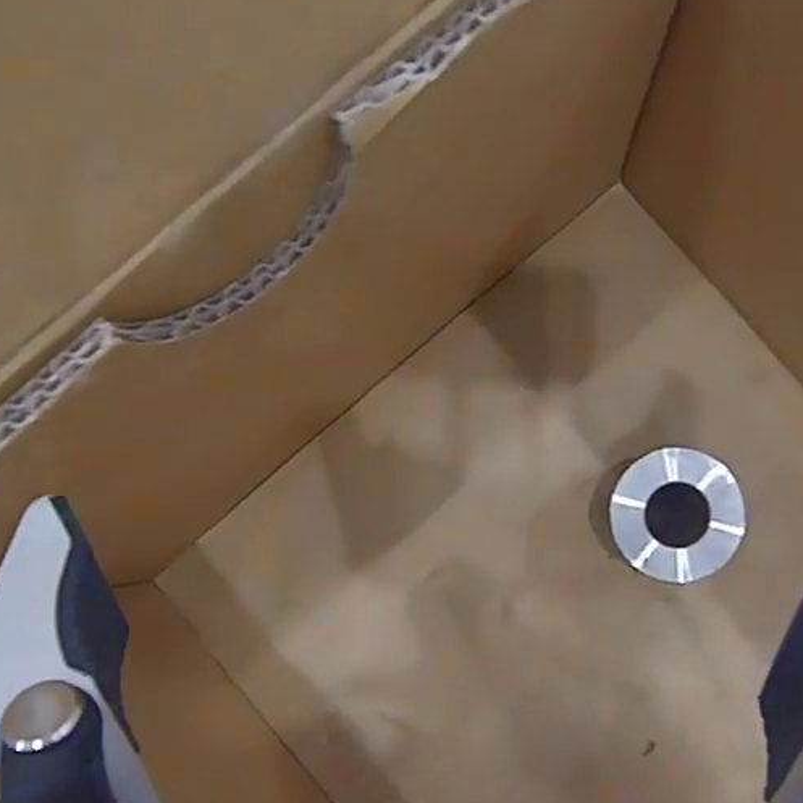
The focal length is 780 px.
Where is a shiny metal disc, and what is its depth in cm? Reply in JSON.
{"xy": [674, 509], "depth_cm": 21.9}
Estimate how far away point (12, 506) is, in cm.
15.5
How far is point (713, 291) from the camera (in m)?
0.271
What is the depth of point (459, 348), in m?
0.273
